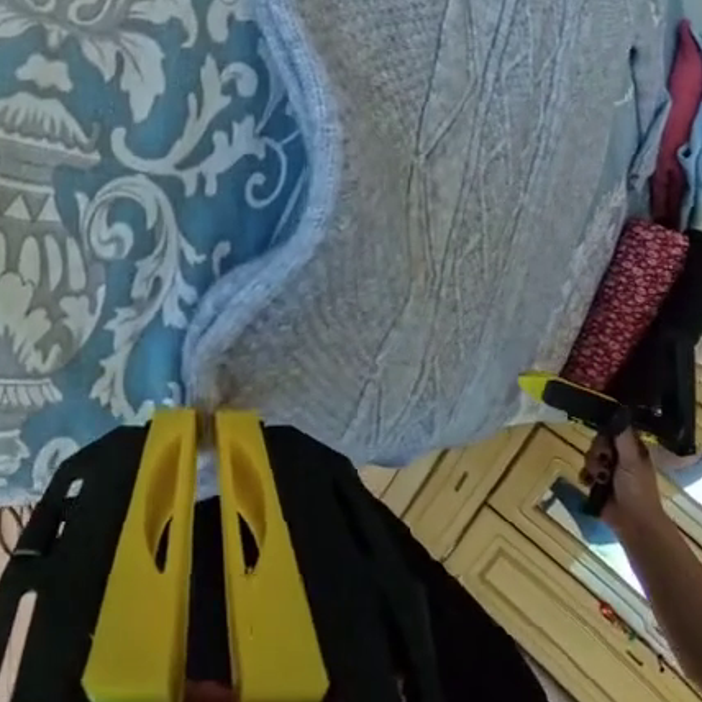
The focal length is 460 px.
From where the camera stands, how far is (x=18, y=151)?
0.10 m

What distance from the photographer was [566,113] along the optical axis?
34.7cm

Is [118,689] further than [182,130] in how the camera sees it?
No

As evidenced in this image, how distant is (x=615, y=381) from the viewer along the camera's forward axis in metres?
0.72

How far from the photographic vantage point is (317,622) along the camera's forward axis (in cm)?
6.7

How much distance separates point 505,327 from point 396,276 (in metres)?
0.21

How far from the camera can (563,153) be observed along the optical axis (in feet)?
1.22

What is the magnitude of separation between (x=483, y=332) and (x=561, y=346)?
14.21 inches

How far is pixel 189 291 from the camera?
161 millimetres

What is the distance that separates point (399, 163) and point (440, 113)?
0.04 meters

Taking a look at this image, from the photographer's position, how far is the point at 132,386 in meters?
0.16

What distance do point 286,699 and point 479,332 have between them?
13.94 inches

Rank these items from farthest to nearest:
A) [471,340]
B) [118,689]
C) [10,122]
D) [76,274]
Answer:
[471,340] → [76,274] → [10,122] → [118,689]

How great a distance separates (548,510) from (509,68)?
1.84 meters

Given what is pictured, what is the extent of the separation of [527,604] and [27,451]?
215.0 cm

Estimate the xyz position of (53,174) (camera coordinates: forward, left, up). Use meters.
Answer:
(0.107, 0.079, 0.054)

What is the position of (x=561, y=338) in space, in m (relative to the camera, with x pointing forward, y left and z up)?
(0.659, -0.308, 0.026)

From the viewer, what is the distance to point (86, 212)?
0.12 meters

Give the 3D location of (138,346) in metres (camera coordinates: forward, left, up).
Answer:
(0.153, 0.075, 0.003)

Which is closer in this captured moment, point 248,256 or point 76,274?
point 76,274

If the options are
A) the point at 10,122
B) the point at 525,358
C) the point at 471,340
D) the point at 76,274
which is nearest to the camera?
the point at 10,122

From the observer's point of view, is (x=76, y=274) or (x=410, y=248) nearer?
(x=76, y=274)

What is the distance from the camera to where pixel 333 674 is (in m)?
0.06
